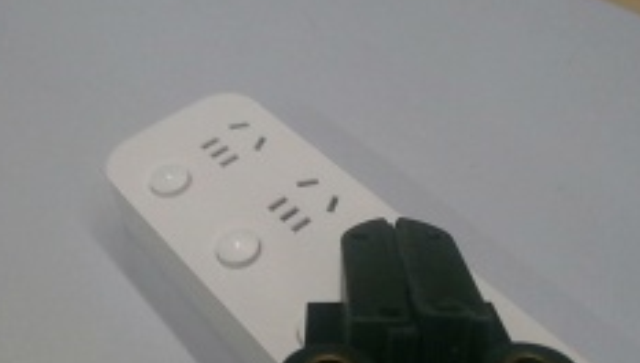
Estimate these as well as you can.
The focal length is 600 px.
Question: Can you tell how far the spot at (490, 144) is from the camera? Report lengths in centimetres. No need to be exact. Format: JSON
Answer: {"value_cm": 27}

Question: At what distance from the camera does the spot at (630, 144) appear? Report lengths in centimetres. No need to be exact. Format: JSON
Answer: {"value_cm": 27}

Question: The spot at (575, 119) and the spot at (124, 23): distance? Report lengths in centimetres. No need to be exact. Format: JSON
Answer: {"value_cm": 24}

